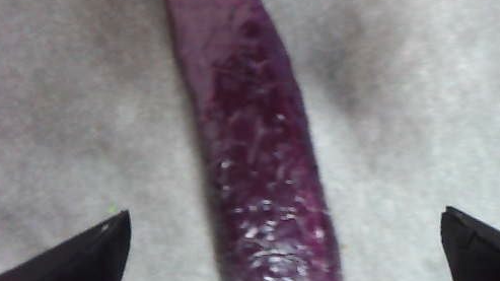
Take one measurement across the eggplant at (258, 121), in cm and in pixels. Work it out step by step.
True span ≈ 3.6 cm
Edges: (196, 135), (304, 111)
Apparent span = sqrt((304 - 196)^2 + (135 - 111)^2) = 111 px
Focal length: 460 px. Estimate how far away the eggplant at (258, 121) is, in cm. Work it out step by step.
Distance from the camera = focal length * true span / apparent span = 460 * 3.6 / 111 = 14.9 cm
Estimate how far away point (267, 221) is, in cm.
14.2
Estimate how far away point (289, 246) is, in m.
0.144
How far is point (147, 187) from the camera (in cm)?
16.8
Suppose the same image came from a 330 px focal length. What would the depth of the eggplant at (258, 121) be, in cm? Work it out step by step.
Distance from the camera = focal length * true span / apparent span = 330 * 3.6 / 111 = 10.7 cm
